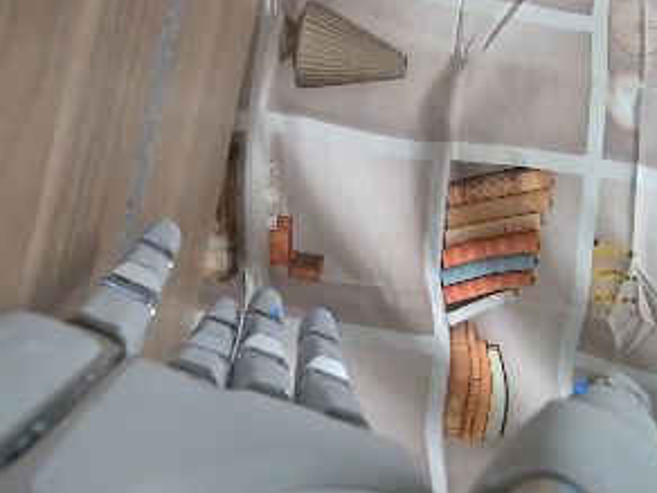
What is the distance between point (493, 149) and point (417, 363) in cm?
21.9

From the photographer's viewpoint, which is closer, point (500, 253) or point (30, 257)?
point (30, 257)

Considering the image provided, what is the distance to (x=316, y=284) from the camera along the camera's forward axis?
0.51 metres

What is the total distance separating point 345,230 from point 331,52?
0.545 ft

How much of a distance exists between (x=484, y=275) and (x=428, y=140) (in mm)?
147

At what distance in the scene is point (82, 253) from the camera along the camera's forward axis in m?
0.19

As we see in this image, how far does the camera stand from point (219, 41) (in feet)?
1.17

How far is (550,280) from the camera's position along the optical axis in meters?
0.53

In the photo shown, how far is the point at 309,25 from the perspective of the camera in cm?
51.1

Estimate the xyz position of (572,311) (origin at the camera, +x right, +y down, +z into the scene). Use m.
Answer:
(0.257, 0.065, 0.535)

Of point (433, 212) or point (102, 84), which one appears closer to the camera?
point (102, 84)

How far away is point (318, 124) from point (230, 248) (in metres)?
0.15

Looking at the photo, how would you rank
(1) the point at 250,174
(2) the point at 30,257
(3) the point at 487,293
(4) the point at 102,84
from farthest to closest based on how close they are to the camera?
(3) the point at 487,293 > (1) the point at 250,174 > (4) the point at 102,84 > (2) the point at 30,257

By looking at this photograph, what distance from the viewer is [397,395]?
528 millimetres

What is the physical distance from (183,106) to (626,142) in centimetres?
45.9

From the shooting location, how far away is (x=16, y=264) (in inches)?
5.61

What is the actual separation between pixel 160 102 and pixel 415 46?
0.36 meters

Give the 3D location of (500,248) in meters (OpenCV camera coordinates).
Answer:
(0.181, 0.004, 0.537)

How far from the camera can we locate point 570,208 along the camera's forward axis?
525 millimetres

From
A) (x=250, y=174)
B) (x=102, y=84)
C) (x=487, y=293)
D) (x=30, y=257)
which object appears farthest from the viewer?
(x=487, y=293)

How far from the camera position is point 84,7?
155 millimetres

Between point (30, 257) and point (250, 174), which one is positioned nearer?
point (30, 257)

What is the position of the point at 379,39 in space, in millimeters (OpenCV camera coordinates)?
(51, -194, 527)
